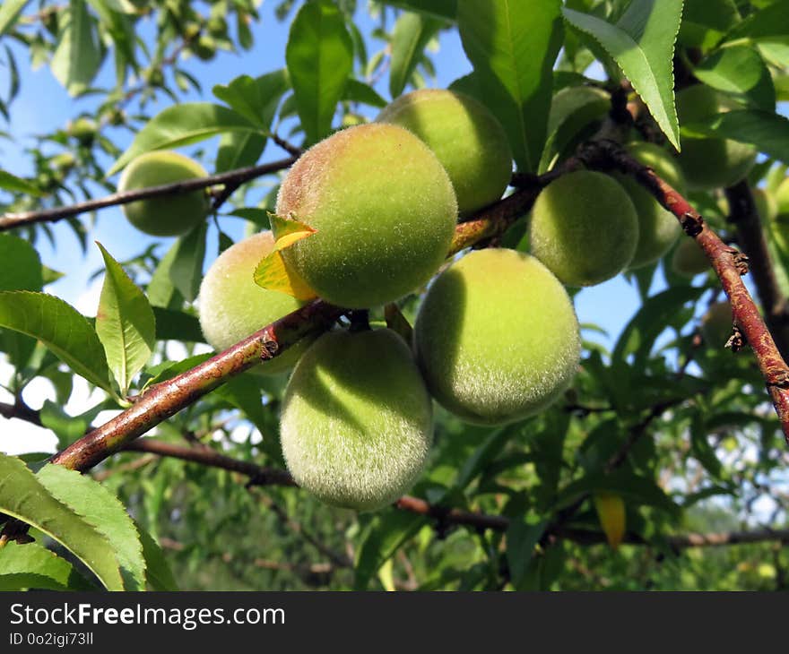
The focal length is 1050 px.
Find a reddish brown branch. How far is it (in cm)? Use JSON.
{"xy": [195, 383], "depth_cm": 25.3}
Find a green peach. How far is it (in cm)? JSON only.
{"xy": [368, 215], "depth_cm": 24.5}
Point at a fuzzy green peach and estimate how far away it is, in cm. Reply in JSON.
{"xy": [357, 420], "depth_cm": 26.8}
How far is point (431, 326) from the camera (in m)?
0.28
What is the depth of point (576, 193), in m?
0.30
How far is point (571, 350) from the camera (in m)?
0.28
